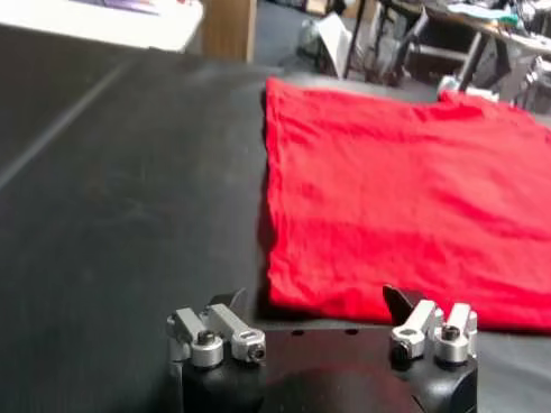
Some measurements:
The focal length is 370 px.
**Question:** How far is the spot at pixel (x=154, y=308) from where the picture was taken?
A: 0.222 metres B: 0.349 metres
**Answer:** A

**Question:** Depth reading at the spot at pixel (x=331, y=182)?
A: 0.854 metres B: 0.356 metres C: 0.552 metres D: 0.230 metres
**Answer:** B

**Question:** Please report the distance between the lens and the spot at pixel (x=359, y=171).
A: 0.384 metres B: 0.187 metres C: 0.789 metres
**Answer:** A

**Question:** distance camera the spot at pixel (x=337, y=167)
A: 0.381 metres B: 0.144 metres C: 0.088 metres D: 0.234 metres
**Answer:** A

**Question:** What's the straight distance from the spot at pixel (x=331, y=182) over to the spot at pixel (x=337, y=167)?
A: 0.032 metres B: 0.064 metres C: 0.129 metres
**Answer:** A

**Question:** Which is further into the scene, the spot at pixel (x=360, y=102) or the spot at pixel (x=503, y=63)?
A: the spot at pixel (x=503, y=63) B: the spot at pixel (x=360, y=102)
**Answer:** A

